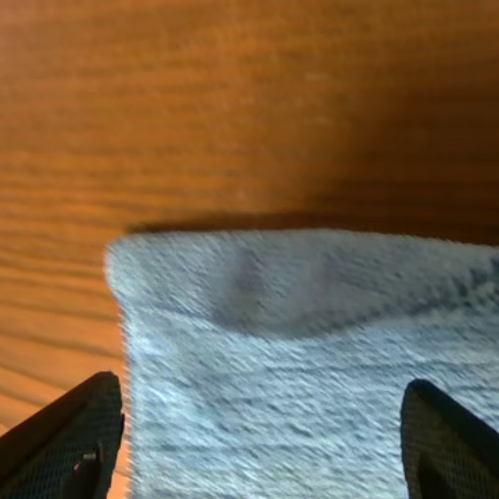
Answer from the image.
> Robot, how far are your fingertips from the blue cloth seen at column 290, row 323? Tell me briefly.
approx 4.0 cm
